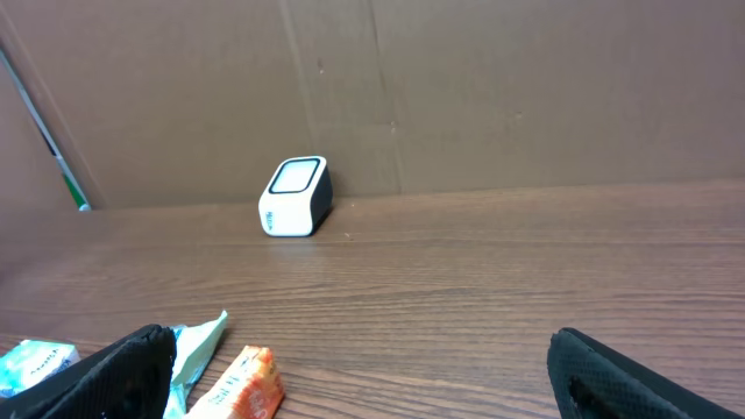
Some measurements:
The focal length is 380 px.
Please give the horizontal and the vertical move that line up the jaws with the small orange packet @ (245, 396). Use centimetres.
8.9 cm left / 16.1 cm down

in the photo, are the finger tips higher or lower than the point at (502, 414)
higher

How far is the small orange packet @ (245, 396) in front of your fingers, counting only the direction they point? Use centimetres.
roughly 11.4 cm

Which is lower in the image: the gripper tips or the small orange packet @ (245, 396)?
the small orange packet @ (245, 396)

